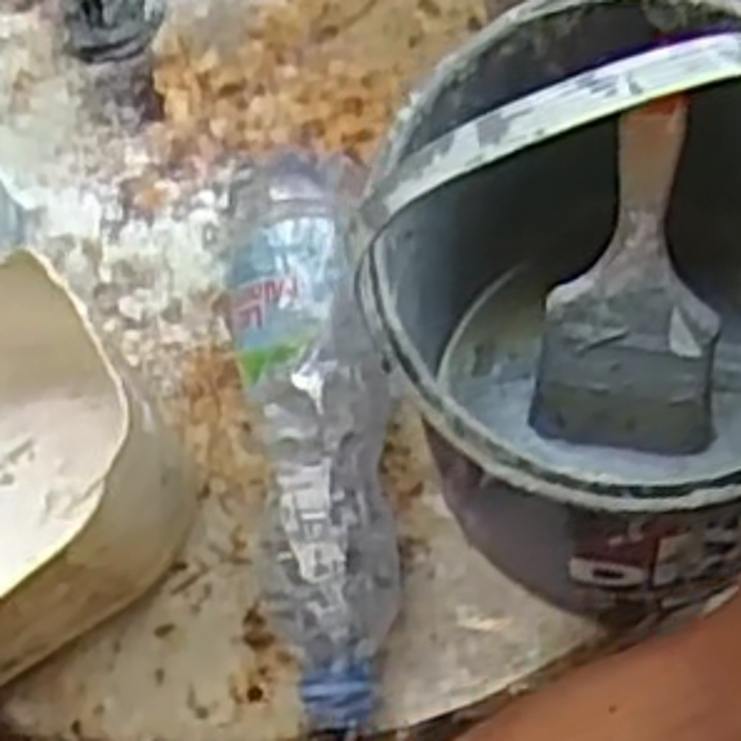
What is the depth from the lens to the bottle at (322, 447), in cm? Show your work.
Opposite edges: (278, 155), (362, 732)
True size parallel to the image plane ≈ 24.4 cm
Size in the image = √((362 - 278)² + (732 - 155)²) = 583 px
Focal length ≈ 1530 px
Depth = focal length · true size / size in the image = 1530 · 24.4 / 583 = 64.0 cm
